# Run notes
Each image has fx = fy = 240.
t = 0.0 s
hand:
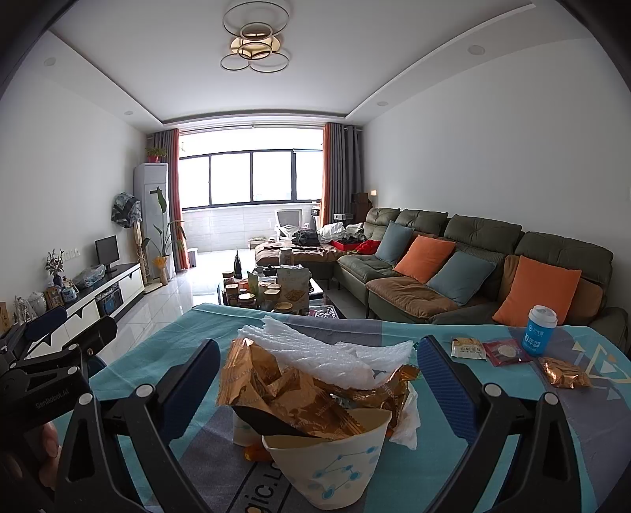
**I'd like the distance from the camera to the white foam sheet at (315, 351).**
I'd estimate 0.16 m.

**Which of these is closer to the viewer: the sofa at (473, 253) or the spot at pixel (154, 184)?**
The sofa at (473, 253).

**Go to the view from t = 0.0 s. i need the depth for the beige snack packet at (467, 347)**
About 0.31 m from the camera.

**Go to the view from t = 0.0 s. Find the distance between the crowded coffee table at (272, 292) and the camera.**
It's about 1.12 m away.

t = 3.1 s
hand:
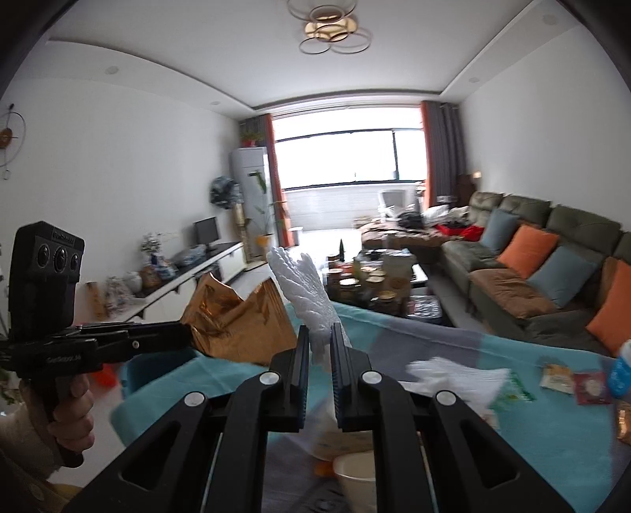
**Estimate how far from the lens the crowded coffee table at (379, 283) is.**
1.08 m or so.

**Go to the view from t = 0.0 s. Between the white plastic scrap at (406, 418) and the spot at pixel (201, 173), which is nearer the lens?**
The white plastic scrap at (406, 418) sits closer.

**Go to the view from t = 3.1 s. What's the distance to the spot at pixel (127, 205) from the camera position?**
Looks like 1.59 m.

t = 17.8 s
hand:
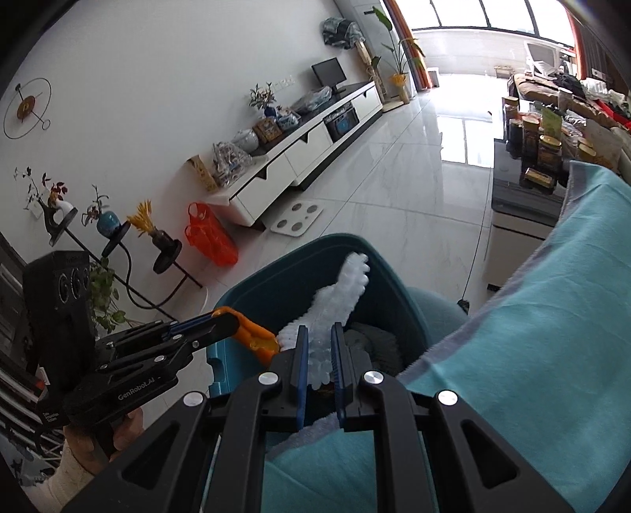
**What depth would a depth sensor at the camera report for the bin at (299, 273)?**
Roughly 0.28 m from the viewpoint.

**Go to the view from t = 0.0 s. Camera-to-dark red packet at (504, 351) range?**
Approximately 0.30 m.

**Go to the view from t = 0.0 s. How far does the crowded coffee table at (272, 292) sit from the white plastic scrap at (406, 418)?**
Somewhere around 1.00 m.

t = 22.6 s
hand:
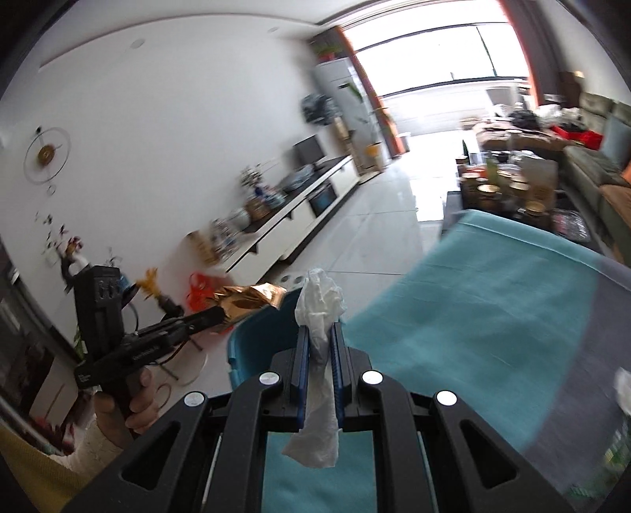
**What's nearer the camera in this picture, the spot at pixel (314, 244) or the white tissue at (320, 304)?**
The white tissue at (320, 304) sits closer.

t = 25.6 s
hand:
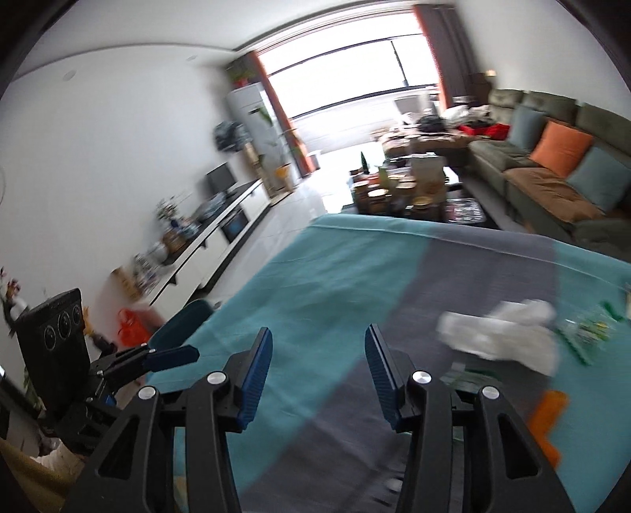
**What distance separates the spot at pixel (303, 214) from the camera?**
Around 2.49 m.

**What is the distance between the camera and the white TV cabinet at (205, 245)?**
Maybe 1.93 m.

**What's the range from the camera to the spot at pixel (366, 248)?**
About 0.31 m.

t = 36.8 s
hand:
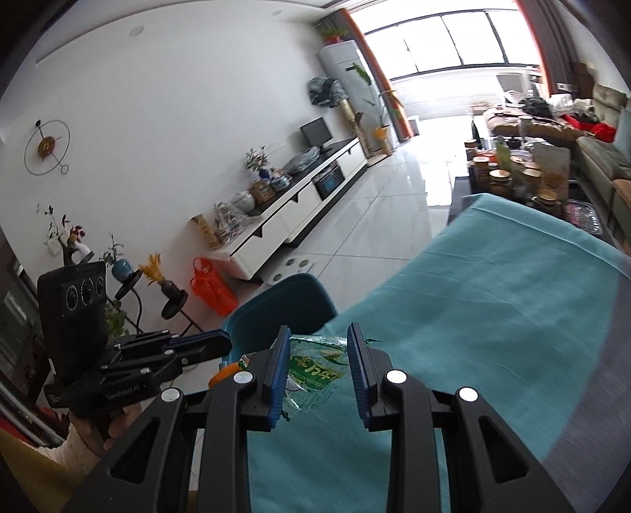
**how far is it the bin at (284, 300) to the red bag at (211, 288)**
It comes to 1.29 m.

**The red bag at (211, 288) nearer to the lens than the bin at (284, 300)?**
No.

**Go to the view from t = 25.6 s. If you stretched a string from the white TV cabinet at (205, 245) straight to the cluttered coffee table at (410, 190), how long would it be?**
About 1.70 m apart.

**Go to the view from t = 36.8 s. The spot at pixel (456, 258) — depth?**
Around 0.22 m.

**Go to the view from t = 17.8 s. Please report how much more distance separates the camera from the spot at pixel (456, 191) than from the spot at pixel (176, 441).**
The spot at pixel (456, 191) is farther by 1.12 m.

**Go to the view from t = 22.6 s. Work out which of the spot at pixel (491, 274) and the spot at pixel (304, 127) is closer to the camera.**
The spot at pixel (491, 274) is the nearer one.

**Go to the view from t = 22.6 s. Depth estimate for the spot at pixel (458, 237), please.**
The camera is 0.29 m from the spot at pixel (458, 237).

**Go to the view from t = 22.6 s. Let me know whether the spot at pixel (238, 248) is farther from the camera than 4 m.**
No.

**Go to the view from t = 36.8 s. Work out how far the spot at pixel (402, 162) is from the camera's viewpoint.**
Maybe 2.47 m.

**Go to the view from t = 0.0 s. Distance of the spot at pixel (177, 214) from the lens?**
Roughly 3.23 m from the viewpoint.

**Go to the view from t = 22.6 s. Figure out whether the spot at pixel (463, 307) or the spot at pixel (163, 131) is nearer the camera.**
It's the spot at pixel (463, 307).

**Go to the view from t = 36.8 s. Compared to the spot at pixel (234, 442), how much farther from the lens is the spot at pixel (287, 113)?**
Roughly 2.11 m farther from the camera.

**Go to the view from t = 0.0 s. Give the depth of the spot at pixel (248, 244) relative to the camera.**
Close to 4.83 m.

